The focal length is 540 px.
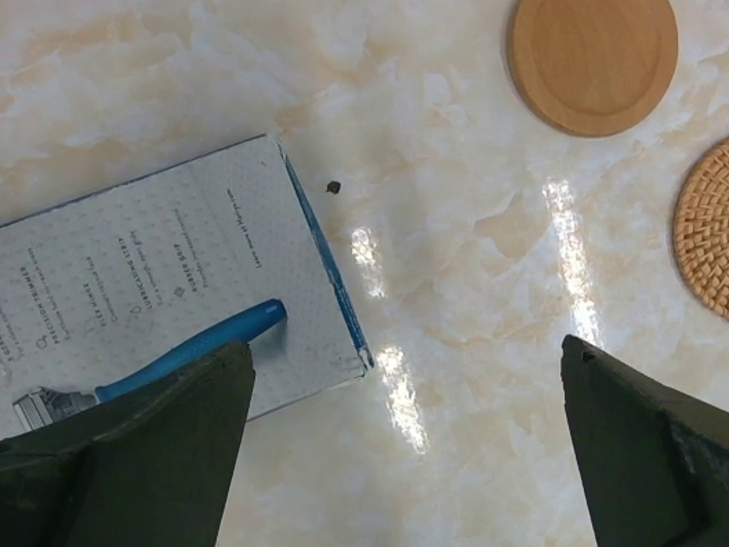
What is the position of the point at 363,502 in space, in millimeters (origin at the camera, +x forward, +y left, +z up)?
(278, 0, -119)

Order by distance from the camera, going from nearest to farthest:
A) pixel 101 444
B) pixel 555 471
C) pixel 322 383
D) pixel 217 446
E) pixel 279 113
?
pixel 101 444 → pixel 217 446 → pixel 322 383 → pixel 279 113 → pixel 555 471

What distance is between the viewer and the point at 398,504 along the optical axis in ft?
0.916

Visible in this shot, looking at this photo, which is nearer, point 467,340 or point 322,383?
point 322,383

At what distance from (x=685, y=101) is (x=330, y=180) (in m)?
0.193

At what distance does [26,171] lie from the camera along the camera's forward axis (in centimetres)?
25.5

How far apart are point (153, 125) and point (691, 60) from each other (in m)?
0.275

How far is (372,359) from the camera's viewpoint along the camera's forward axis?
0.248 meters

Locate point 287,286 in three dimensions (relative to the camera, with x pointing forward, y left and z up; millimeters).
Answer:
(234, 33, -6)

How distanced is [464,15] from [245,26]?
0.348ft

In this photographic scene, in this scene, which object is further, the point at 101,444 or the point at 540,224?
the point at 540,224

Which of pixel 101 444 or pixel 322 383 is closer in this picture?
pixel 101 444

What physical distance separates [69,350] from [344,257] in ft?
0.410

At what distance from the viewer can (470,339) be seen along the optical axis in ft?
0.905

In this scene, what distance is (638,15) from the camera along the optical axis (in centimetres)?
26.5

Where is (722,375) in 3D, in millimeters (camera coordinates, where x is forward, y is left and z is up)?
(288, -202, -57)

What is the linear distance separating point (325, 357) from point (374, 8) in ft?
0.549

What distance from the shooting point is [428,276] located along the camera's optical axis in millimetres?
272

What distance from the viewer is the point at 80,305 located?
22.8 cm

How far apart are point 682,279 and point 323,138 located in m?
0.206

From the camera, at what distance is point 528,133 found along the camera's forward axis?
0.888 ft

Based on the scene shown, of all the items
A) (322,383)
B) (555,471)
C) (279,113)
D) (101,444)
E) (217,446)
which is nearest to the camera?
(101,444)

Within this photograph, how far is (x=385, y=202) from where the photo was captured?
0.879ft
